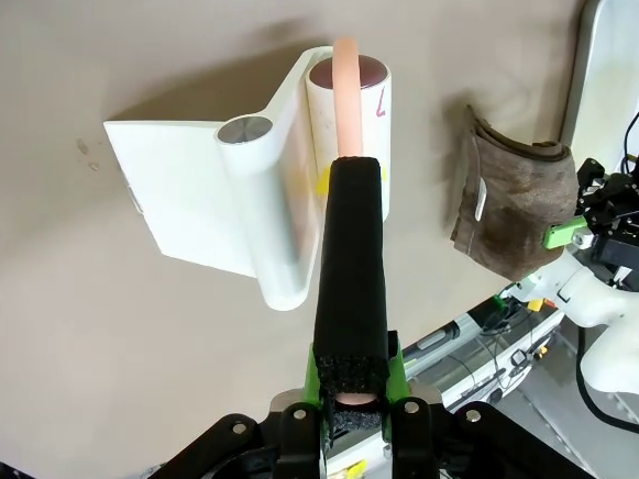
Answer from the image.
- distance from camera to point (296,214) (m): 0.189
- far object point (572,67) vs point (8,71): point (572,67)
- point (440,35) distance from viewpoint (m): 0.257
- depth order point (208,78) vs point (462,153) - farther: point (462,153)
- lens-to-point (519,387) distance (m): 2.810
